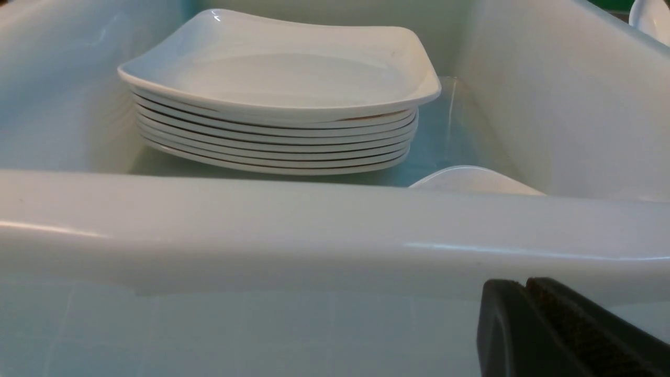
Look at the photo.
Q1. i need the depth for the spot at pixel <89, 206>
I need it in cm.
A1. 12.4

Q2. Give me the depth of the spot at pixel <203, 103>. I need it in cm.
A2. 32.5

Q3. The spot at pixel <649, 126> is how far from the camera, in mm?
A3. 277

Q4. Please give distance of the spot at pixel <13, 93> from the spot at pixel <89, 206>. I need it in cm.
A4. 19.0

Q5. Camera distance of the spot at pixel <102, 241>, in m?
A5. 0.118

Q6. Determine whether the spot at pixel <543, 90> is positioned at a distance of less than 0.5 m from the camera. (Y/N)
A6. Y

